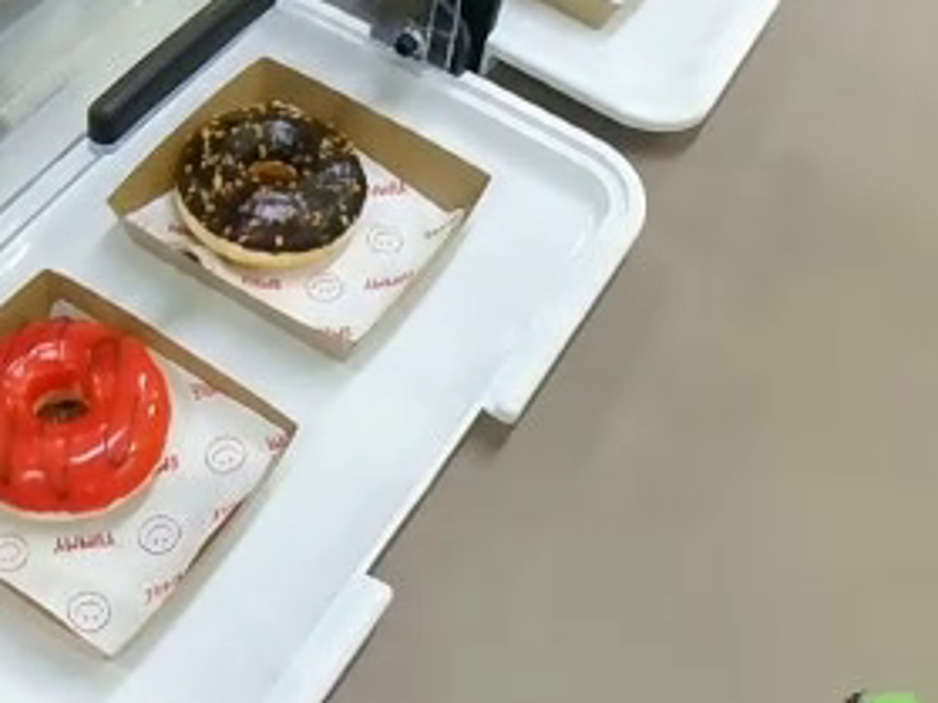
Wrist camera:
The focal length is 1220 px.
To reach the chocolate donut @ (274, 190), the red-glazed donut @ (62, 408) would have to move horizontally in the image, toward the right.
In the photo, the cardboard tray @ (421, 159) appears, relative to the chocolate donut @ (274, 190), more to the right.
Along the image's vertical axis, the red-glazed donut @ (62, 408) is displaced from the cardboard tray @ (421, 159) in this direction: down.
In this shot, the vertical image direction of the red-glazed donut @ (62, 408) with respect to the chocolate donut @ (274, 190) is down.
